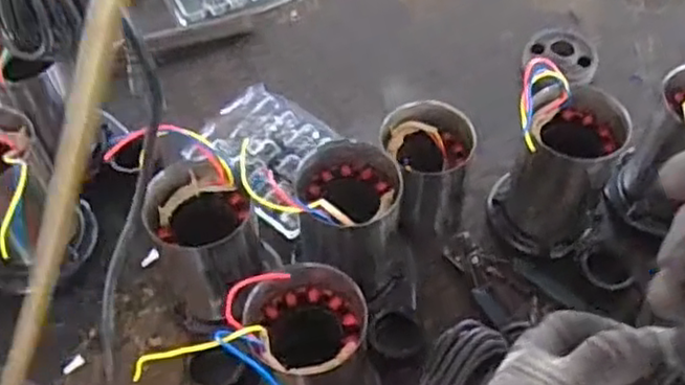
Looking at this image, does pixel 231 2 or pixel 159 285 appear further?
pixel 231 2

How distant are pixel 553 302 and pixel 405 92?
0.32 m

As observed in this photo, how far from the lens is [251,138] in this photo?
0.82m

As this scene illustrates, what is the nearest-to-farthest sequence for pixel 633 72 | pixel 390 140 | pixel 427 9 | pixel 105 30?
pixel 105 30, pixel 390 140, pixel 633 72, pixel 427 9

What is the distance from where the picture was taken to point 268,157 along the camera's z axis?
32.09 inches

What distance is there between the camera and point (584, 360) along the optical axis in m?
0.32

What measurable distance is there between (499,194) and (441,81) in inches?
8.58

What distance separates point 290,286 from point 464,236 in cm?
25.0

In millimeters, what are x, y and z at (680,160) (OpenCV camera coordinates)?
(122, -12, 255)

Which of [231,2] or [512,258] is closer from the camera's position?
[512,258]

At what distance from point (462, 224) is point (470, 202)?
0.116ft

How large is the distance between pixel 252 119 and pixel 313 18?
0.23 metres

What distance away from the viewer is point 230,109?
82.4cm

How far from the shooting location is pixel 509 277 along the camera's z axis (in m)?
0.74

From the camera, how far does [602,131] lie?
0.67 meters

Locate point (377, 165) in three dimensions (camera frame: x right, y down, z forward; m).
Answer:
(0.031, -0.024, 0.631)

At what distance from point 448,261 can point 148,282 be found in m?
0.32

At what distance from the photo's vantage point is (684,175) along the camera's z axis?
0.828ft

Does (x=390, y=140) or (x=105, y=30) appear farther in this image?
(x=390, y=140)

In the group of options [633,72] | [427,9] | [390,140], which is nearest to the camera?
[390,140]

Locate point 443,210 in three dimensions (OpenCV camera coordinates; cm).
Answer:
(10.5, 1.9, 73.7)

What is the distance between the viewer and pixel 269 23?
96.8 cm

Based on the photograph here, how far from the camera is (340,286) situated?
57.6 cm
